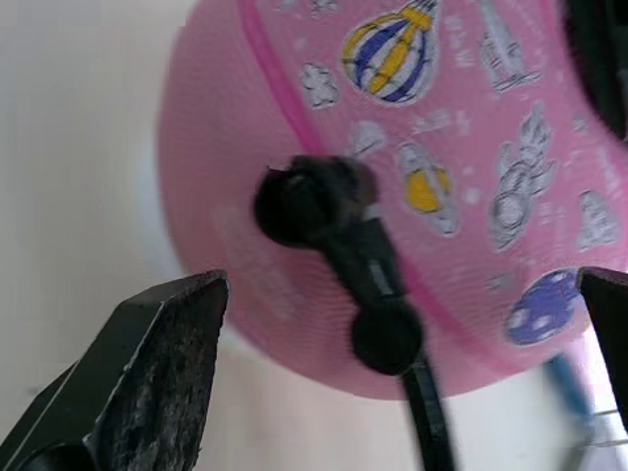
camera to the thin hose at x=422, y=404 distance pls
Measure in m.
0.099 meters
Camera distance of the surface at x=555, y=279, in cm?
11.9 centimeters
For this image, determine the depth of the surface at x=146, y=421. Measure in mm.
66 millimeters
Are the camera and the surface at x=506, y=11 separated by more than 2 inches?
yes
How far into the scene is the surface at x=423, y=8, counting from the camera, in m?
0.115 meters
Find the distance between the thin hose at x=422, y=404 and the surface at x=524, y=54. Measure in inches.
3.3 inches
